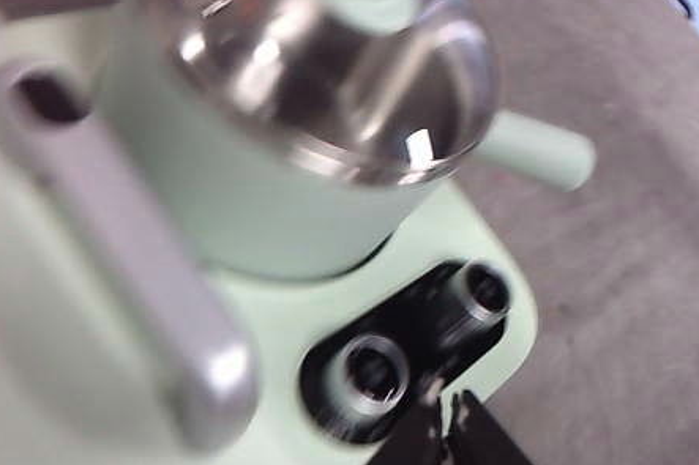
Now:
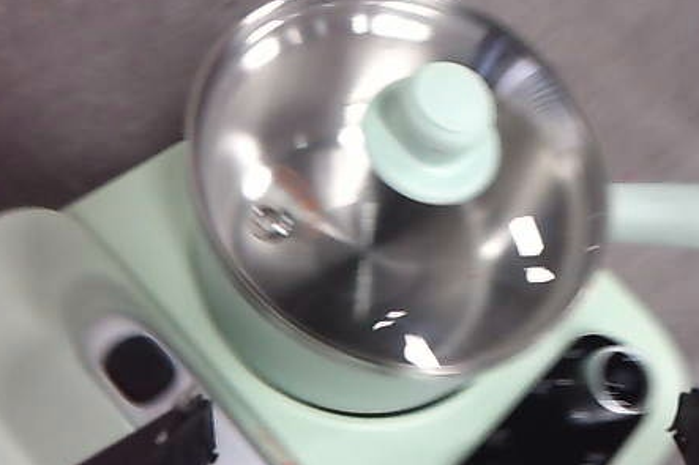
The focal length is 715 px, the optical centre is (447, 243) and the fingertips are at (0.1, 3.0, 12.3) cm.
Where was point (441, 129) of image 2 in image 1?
out of view
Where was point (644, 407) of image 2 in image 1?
[504, 316]
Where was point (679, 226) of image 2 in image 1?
[549, 154]
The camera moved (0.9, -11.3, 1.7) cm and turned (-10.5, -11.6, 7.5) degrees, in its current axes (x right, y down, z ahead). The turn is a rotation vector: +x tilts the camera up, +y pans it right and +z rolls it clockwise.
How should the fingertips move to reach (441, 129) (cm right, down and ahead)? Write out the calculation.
Same point in image 1: out of view, so can't triangulate
Depth ≈ 22.5 cm
Right of the camera = (x − centre x) × depth ÷ focal length = (441 − 447) × 22.5 ÷ 715 = -0.2 cm
Down from the camera = (y − centre y) × depth ÷ focal length = (129 − 243) × 22.5 ÷ 715 = -3.6 cm
Offset = (right, down, depth) − fingertips = (-0.2, -3.6, 22.5) − (0.1, 3.0, 12.3) = (-0.3, -6.6, 10.2) cm
Would the fingertips close on that exact spot? no
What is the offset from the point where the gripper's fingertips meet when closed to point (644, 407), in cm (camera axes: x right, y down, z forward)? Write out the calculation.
Same point in image 1: (504, 316)
Lens distortion: small
Corrected for the turn = (504, 316) rotated by (10.5, 11.6, -7.5) degrees = (655, 167)
Shift in y = 167 − 407 = -240 px
Pixels from centre = 167 − 243 = -76 px
Depth = (focal length × move down − pixels from centre × move ahead) ÷ shift = (715 × (-11.3) − (-76) × 1.7) ÷ (-240) = (-8079.5 − (-129.2)) ÷ (-240) = -7950.3 ÷ (-240) = 33.1 cm
Right of the camera = (x − centre x) × depth ÷ focal length = (644 − 447) × 33.1 ÷ 715 = 9.1 cm
Down from the camera = (y − centre y) × depth ÷ focal length = (407 − 243) × 33.1 ÷ 715 = 7.6 cm
Offset = (right, down, depth) − fingertips = (9.1, 7.6, 33.1) − (0.1, 3.0, 12.3) = (9.0, 4.6, 20.8) cm
Would the fingertips close on that exact spot? no
